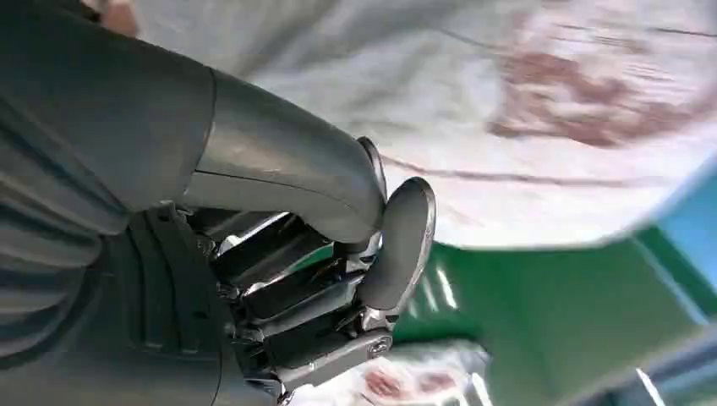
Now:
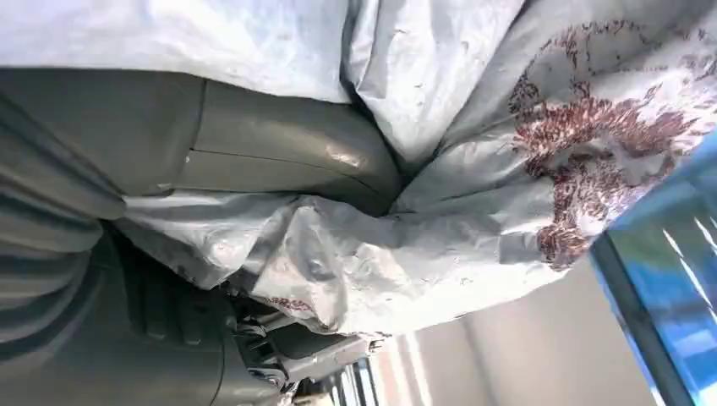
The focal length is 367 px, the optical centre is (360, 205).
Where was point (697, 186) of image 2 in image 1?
out of view
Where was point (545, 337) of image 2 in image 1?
out of view
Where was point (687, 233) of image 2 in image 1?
out of view
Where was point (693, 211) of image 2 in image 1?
out of view
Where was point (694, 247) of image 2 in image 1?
out of view
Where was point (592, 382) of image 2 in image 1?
out of view
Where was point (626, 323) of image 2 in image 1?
out of view
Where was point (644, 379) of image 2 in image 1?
out of view
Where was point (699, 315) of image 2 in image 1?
out of view
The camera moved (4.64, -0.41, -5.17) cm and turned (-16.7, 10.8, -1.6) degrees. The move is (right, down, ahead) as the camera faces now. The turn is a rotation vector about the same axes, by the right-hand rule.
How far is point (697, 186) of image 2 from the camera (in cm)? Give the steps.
Match in image 1: out of view, so can't triangulate
Depth ~ 235.7 cm
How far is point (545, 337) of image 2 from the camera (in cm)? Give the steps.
Match in image 1: out of view, so can't triangulate
Depth ~ 304.0 cm
